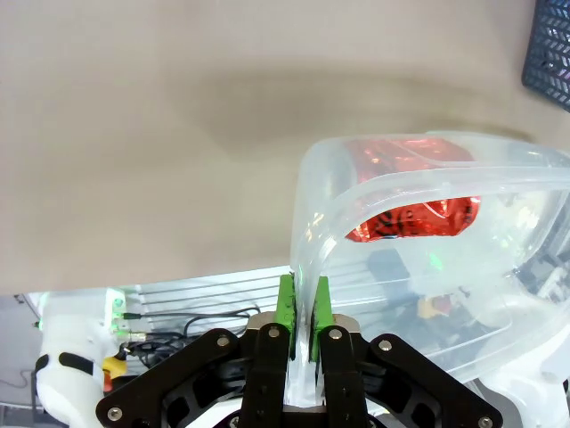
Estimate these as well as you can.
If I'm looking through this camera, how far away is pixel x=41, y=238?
around 28.8 cm

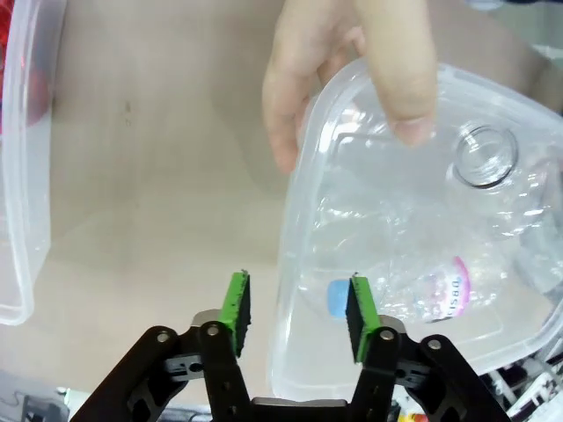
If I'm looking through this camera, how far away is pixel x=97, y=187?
around 26.7 cm

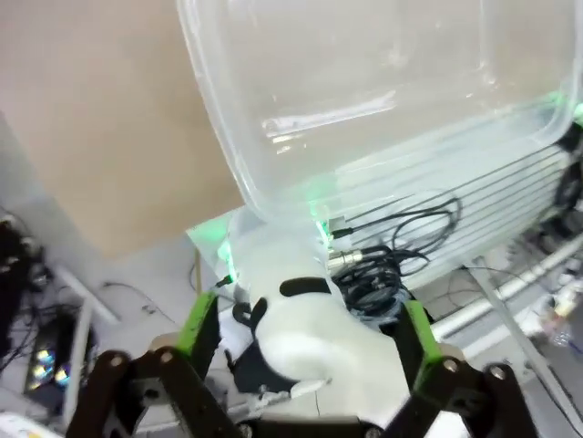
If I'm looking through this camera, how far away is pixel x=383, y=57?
around 30.8 cm

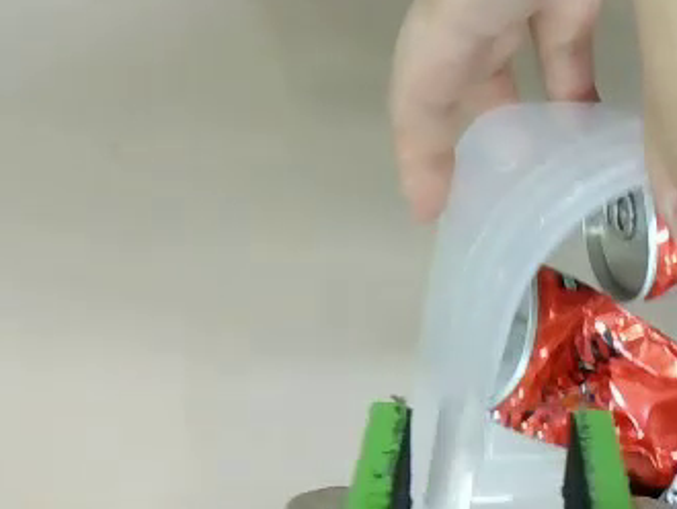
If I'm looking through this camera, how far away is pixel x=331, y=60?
around 36.7 cm

